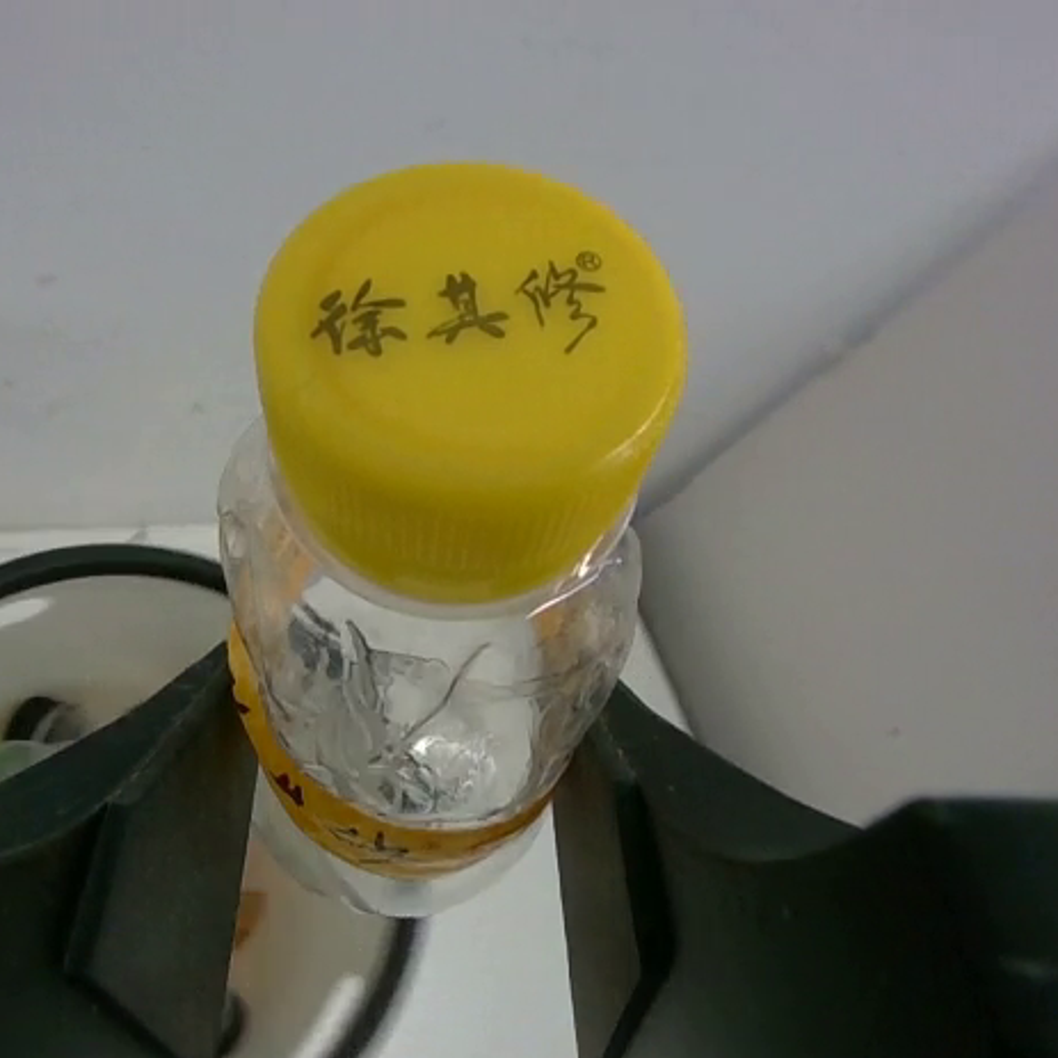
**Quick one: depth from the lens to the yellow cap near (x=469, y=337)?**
6.8 cm.

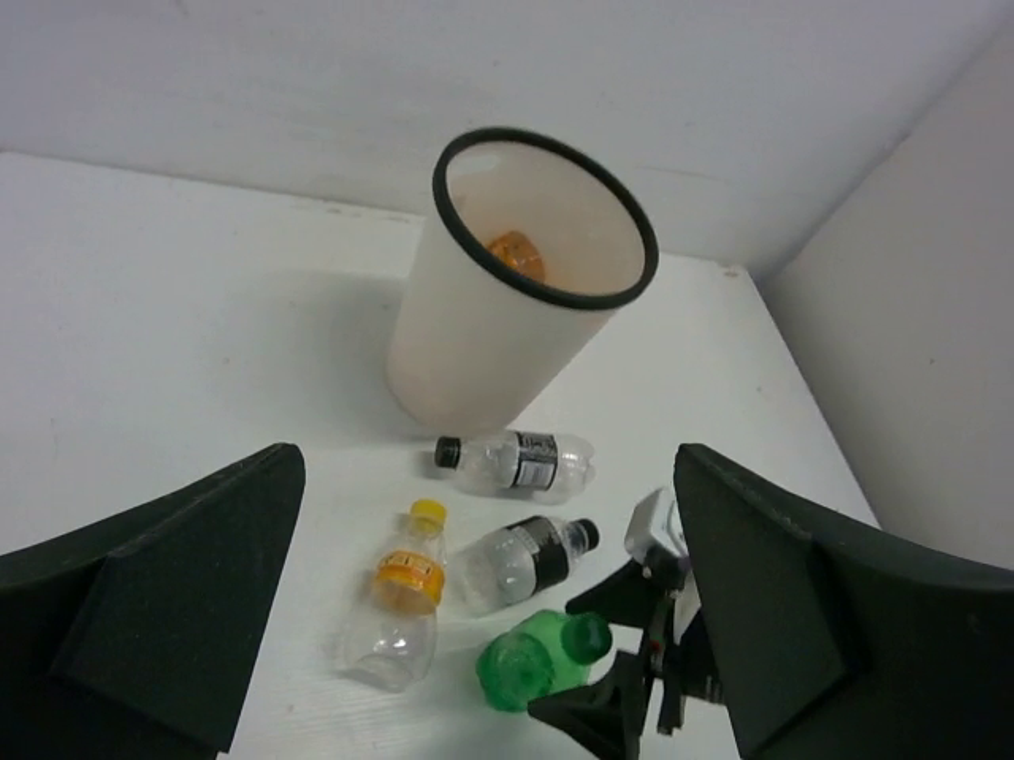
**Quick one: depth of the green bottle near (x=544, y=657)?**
44.1 cm.

